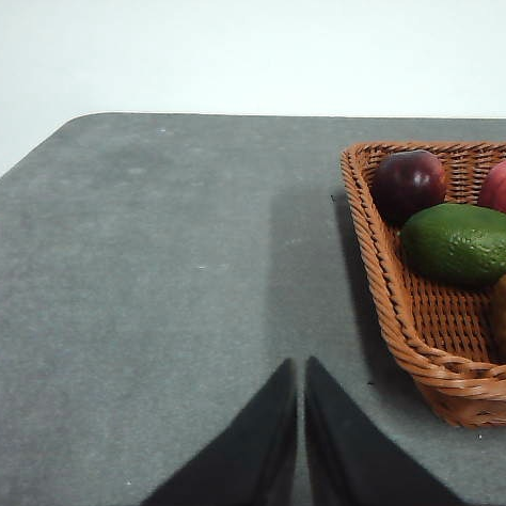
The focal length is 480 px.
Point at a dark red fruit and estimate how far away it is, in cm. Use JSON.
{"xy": [408, 185], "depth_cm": 38.5}
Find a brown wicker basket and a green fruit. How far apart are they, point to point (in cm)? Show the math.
Brown wicker basket: at (435, 329), depth ≈ 30.4 cm
Green fruit: at (456, 243), depth ≈ 31.8 cm
Difference across the image ≈ 5.7 cm
Depth difference = 31.8 - 30.4 = 1.4 cm
Distance = √(difference across the image² + depth difference²) = √(5.7² + 1.4²) = 5.9 cm
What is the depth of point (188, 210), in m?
0.446
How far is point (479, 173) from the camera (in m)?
0.439
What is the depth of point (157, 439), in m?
0.241
